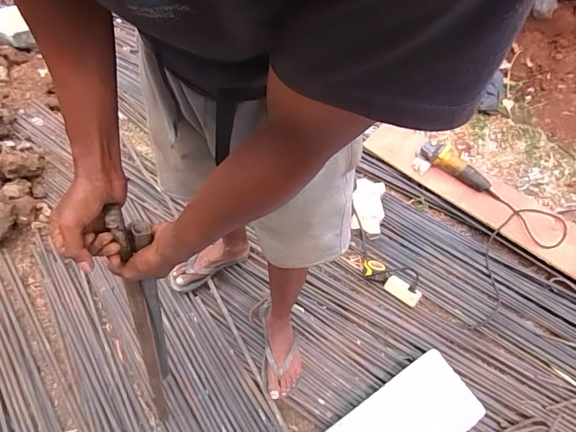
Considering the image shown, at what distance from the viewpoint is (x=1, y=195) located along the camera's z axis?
1425mm

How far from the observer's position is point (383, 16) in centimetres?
18.1

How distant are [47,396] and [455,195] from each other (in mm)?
1526

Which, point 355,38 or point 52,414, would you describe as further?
point 52,414

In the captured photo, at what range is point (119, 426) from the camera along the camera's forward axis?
117.4 centimetres

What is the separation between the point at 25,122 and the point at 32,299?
0.835 meters

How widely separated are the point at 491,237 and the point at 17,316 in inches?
65.13

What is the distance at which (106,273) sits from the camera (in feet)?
4.455

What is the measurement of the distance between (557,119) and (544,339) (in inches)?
48.86

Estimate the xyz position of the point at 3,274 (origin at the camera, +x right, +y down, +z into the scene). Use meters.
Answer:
(-0.956, 0.196, 1.374)

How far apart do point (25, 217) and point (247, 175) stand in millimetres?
1371

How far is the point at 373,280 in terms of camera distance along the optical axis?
56.43 inches

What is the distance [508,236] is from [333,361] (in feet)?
2.625

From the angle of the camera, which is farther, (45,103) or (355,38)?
(45,103)

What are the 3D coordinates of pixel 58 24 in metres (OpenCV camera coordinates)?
(-0.234, -0.196, 0.417)

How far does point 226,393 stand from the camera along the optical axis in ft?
3.928

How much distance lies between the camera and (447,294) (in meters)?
1.458

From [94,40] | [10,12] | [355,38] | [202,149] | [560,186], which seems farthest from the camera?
[10,12]

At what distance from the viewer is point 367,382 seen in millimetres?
1238

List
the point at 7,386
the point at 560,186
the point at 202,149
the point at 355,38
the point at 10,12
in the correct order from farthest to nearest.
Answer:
the point at 10,12, the point at 560,186, the point at 7,386, the point at 202,149, the point at 355,38

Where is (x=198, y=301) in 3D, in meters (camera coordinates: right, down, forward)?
(-0.291, 0.276, 1.319)

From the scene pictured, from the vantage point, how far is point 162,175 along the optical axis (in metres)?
0.867
